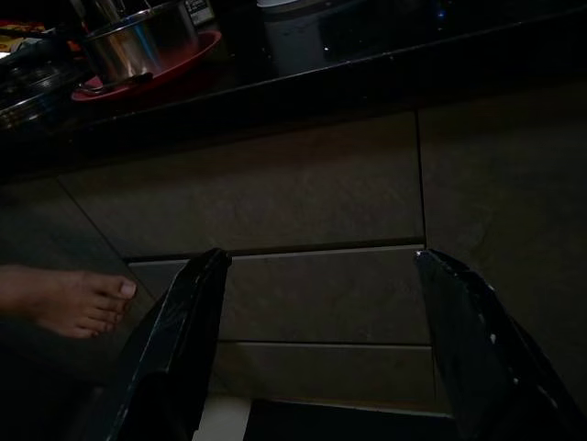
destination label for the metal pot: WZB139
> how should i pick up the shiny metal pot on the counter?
grip it firmly by the rim or handle and keep it upright so whatever is in it doesn't tip out.
> How much farther than the spot at pixel <432, 186> is the spot at pixel <198, 181> from the camera in cm? Roughly is fine.
approx. 7 centimeters
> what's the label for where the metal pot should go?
the metal pot should go to WZB139.
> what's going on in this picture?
it's a dim view of a kitchen counter with a dark shiny top and drawers below, with an open gripper in front and someone's bare foot at the left.
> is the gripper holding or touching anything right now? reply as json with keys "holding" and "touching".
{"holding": null, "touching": null}
